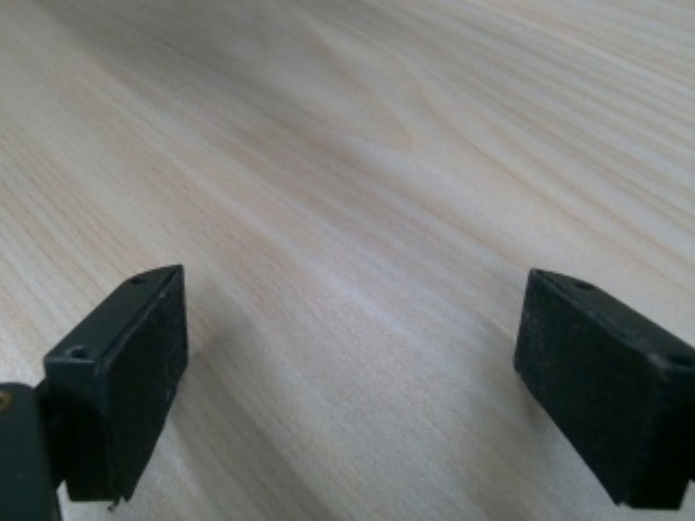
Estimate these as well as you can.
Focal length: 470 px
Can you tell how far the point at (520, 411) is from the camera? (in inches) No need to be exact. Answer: about 4 in
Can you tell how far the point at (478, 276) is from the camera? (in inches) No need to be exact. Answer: about 5 in
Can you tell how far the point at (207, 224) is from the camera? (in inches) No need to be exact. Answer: about 5 in
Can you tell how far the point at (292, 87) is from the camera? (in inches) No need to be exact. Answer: about 6 in
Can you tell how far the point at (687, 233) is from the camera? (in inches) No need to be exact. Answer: about 5 in
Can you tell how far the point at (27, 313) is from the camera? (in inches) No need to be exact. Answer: about 4 in
